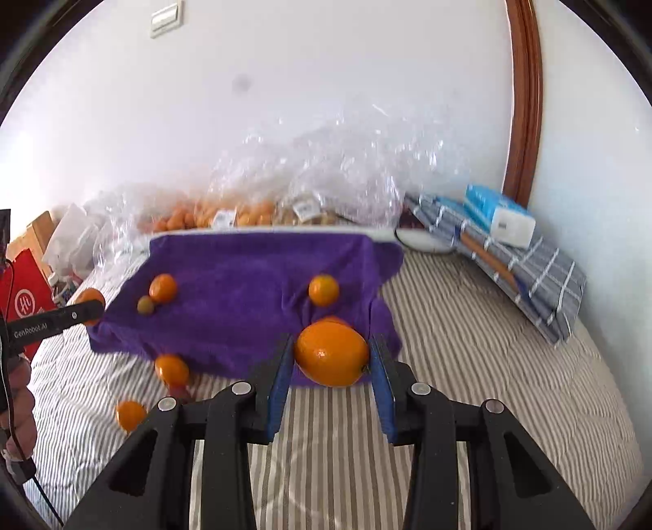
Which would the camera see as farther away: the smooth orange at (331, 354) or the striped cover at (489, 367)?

The striped cover.

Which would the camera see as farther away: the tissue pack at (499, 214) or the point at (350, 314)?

The tissue pack at (499, 214).

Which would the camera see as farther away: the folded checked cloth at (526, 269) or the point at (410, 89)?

The point at (410, 89).

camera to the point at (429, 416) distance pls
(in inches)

About 2.4 inches.

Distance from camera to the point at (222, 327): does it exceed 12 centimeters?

Yes.

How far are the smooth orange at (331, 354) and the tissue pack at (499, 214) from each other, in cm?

About 35.6 centimeters.

